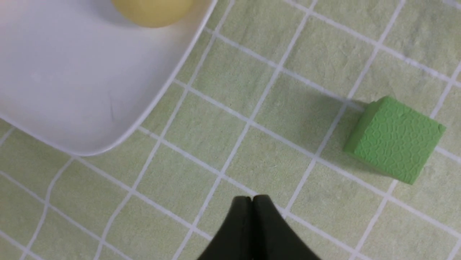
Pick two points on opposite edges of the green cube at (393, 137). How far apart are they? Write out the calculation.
True size ≈ 3.6 cm
Opposite edges: (376, 169), (411, 108)
Apparent size = sqrt((411 - 376)^2 + (169 - 108)^2) = 70 px
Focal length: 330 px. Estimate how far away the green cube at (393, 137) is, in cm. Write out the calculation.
Depth = focal length * true size / apparent size = 330 * 3.6 / 70 = 17.0 cm
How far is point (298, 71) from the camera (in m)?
0.21
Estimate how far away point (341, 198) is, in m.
0.21
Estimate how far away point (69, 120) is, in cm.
23.0
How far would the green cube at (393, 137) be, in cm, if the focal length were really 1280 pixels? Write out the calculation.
Depth = focal length * true size / apparent size = 1280 * 3.6 / 70 = 65.8 cm
